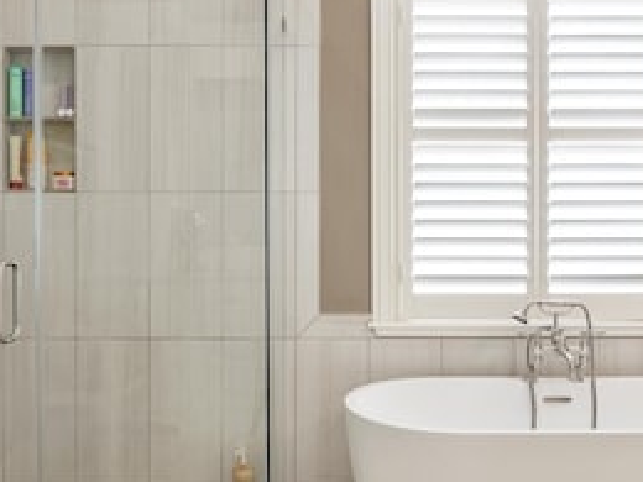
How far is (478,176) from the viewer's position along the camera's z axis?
3.29 meters

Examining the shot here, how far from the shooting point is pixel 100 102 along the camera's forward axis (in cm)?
219

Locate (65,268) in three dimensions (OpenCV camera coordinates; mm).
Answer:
(-634, 66, 2212)

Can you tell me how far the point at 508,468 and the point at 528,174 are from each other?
1220 mm

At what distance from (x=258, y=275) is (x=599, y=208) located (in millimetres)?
1564

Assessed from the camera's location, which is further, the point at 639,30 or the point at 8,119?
the point at 639,30

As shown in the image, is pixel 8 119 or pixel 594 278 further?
pixel 594 278

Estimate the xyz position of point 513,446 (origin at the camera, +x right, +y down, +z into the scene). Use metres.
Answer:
(0.52, 0.56, 2.45)

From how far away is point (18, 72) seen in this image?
2.19 meters

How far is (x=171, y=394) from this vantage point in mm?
2290

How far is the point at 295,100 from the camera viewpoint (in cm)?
328

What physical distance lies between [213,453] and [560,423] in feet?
4.64

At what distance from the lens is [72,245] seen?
221cm

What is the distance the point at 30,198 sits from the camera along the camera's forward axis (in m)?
2.19

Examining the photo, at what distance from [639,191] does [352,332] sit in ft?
3.85

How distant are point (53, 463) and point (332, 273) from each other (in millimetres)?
1375

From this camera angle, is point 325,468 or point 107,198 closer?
point 107,198

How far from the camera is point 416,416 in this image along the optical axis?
3166mm

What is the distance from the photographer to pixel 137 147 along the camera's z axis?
2218mm

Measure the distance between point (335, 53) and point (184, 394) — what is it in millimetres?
1524

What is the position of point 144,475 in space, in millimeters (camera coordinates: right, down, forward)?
(-459, 608, 2332)
